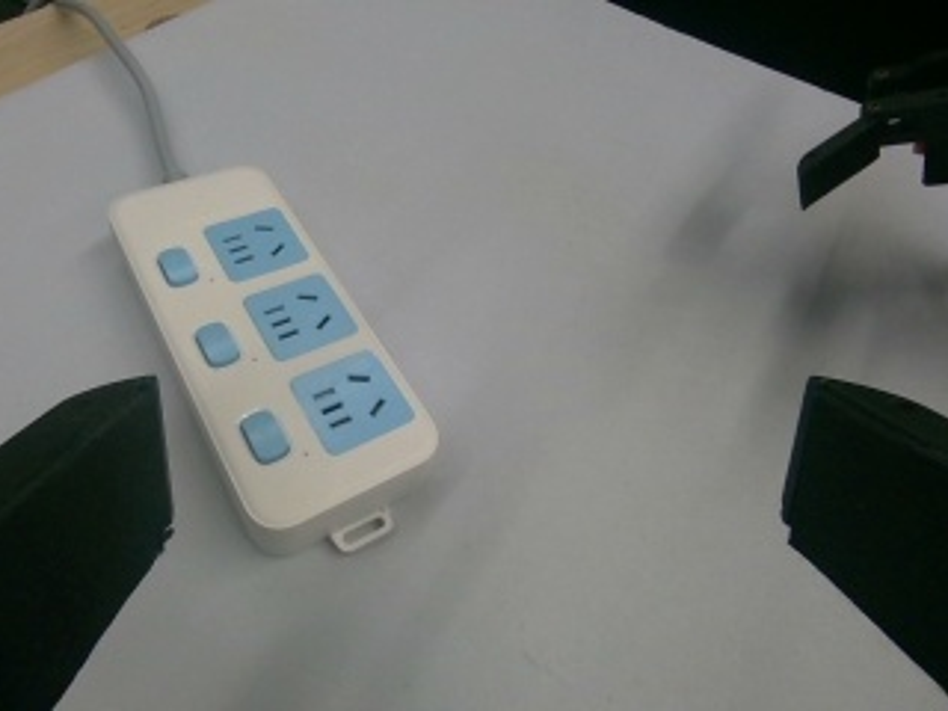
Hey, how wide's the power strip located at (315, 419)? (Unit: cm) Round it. 7 centimetres
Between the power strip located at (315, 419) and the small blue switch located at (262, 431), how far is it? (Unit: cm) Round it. 2 centimetres
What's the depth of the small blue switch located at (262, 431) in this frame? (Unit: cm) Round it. 21 centimetres
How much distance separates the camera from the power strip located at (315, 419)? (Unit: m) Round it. 0.22 metres
